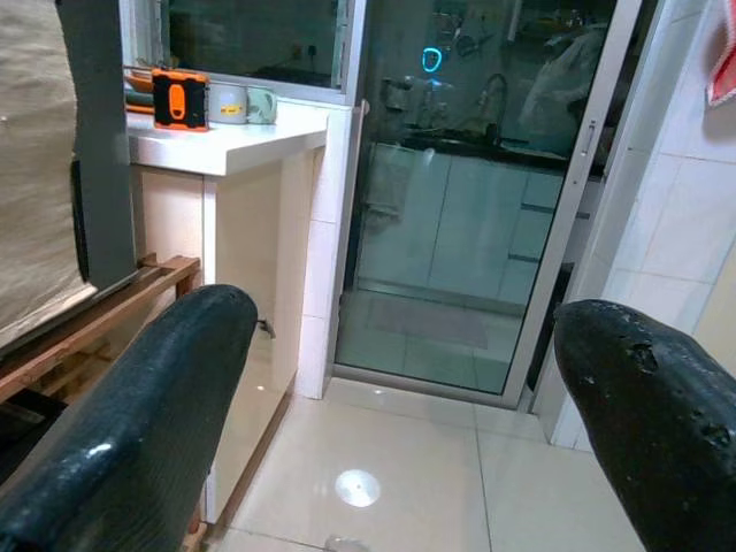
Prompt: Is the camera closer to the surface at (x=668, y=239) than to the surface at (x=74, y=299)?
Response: No.

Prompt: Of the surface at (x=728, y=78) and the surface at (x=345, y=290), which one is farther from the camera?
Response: The surface at (x=345, y=290).

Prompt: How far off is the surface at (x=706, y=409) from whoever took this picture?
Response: 0.062 m.

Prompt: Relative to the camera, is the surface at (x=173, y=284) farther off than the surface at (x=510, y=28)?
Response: No.

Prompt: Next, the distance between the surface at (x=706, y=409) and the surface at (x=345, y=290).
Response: 1.325 m.

